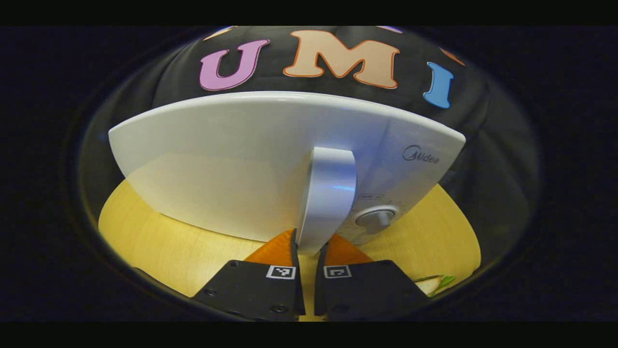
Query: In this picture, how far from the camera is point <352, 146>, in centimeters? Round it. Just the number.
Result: 9
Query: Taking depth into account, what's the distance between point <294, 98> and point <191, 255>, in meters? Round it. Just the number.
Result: 0.27
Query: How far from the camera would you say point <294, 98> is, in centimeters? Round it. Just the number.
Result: 7
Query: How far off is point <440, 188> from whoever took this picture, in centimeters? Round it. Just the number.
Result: 40
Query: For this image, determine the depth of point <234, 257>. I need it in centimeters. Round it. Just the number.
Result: 18
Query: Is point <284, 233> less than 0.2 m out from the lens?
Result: Yes.
